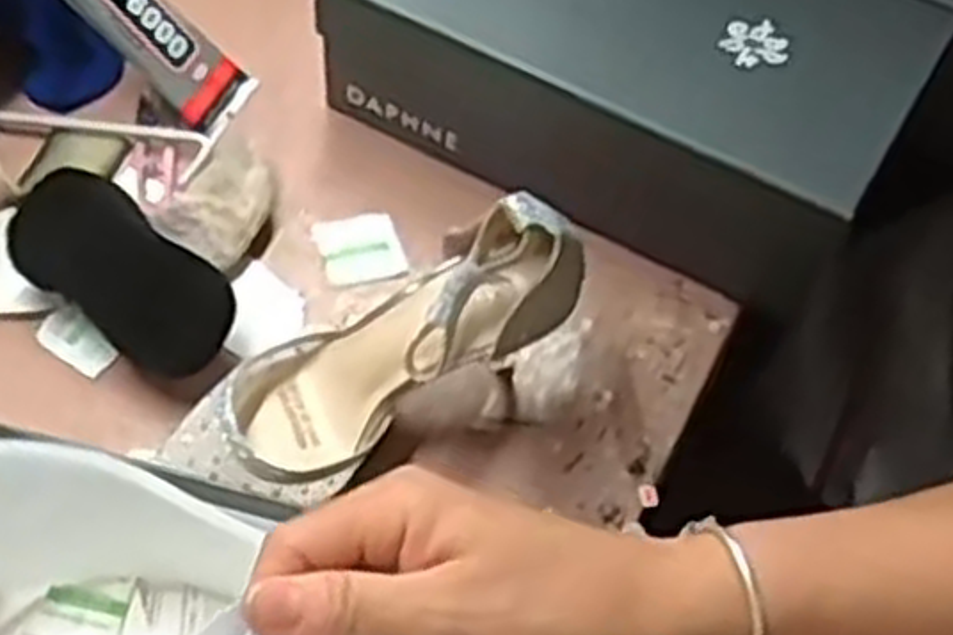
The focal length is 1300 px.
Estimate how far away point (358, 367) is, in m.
0.559
